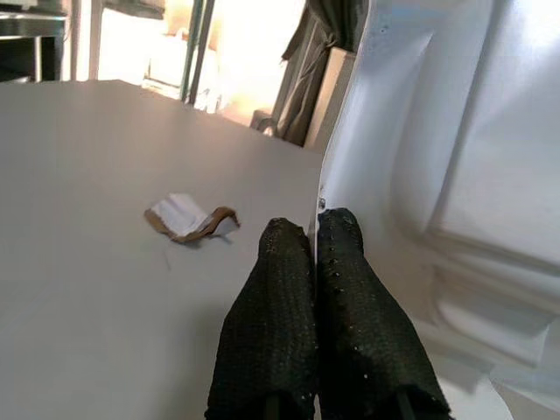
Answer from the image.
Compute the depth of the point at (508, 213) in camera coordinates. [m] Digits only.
0.077
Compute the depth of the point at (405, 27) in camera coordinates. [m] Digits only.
0.099
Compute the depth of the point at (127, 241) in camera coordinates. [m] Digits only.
0.288
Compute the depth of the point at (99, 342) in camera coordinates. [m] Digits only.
0.205
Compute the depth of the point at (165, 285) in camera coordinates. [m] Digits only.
0.259
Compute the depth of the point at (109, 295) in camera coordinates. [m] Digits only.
0.236
